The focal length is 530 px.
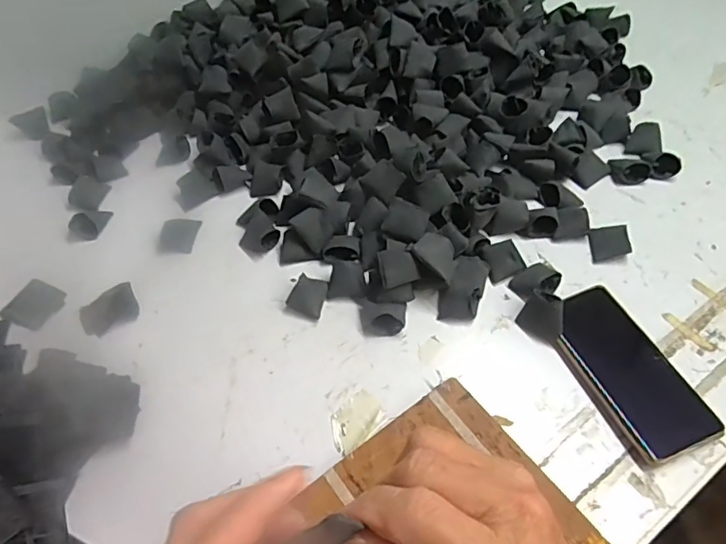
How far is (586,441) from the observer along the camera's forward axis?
43.8cm

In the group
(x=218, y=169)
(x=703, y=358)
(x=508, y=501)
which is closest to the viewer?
(x=508, y=501)

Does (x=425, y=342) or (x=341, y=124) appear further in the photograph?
(x=341, y=124)

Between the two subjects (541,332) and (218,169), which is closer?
(541,332)

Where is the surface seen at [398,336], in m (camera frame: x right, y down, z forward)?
(0.034, 0.062, 0.506)

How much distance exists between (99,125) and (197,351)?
37.9 centimetres

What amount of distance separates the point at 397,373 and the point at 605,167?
0.357 m

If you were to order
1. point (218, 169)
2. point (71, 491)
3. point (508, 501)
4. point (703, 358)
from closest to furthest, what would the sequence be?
point (508, 501) < point (71, 491) < point (703, 358) < point (218, 169)

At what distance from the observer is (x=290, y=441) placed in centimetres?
45.2

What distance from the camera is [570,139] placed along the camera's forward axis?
61.2cm

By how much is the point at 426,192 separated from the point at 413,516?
41.9 centimetres

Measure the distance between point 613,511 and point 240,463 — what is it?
0.980 feet

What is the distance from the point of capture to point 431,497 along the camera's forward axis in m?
0.187

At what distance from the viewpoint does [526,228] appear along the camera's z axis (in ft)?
1.852

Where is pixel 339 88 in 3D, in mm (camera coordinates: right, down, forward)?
(-29, -228, 657)

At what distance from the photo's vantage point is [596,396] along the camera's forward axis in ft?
1.502

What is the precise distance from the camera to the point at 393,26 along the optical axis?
0.674 m

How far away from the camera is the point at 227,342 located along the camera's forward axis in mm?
516

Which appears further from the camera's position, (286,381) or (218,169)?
(218,169)

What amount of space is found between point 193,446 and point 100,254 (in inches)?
10.00

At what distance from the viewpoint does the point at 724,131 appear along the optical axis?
0.651 metres

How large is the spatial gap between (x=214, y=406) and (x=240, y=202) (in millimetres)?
251

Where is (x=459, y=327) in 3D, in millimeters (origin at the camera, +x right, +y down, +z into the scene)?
(93, 54, 509)
